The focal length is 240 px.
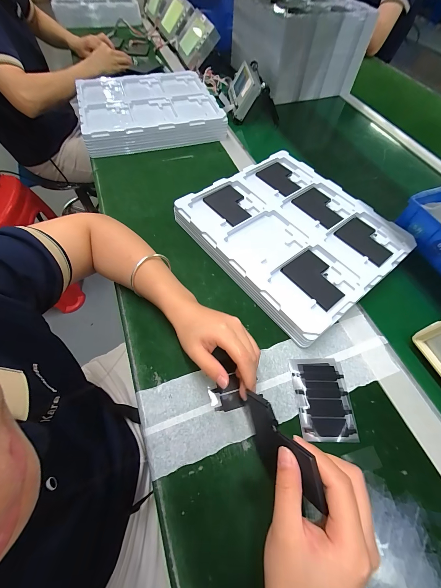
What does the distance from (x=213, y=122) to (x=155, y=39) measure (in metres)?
0.703

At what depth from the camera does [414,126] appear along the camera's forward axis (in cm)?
82.9

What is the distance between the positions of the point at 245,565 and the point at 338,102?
1.065m

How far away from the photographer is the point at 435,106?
2.607 ft

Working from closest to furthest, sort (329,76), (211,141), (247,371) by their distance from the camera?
1. (247,371)
2. (211,141)
3. (329,76)

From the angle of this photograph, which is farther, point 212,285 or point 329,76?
point 329,76

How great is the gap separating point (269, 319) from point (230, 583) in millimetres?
273

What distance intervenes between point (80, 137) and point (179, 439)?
108.4 centimetres

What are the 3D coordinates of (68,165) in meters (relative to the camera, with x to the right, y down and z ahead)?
(-0.569, -0.479, 0.899)

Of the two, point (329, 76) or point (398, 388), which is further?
point (329, 76)

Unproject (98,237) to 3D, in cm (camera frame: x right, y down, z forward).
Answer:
(-16.6, -7.7, 32.8)

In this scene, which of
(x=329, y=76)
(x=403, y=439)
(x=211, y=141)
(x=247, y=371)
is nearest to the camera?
(x=247, y=371)

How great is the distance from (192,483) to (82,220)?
1.163ft

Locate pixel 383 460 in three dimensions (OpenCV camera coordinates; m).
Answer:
(0.186, 0.189, 0.273)

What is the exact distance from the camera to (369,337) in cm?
34.9

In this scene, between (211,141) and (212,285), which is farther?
(211,141)

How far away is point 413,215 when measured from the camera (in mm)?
425

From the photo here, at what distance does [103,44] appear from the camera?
73.0cm

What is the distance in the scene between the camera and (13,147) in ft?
2.613

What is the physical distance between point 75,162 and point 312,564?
1.165 metres

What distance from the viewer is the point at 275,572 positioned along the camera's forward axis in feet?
0.517

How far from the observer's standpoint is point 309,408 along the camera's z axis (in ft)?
0.969

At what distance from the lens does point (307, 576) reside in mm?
149
